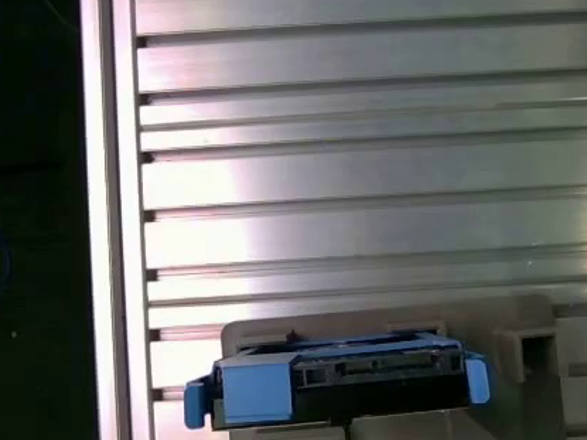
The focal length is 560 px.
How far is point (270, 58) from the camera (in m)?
0.38
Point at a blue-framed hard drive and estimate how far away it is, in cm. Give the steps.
Pixel: (340, 379)
Opposite edges: (186, 393), (489, 367)
Size in pixels = sqrt((489 - 186)**2 + (393 - 367)**2) = 304 px
Real size ~ 11.2 cm
Depth = focal length * real size / size in pixels = 560 * 11.2 / 304 = 20.6 cm
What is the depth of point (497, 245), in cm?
37.3
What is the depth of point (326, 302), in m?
0.37
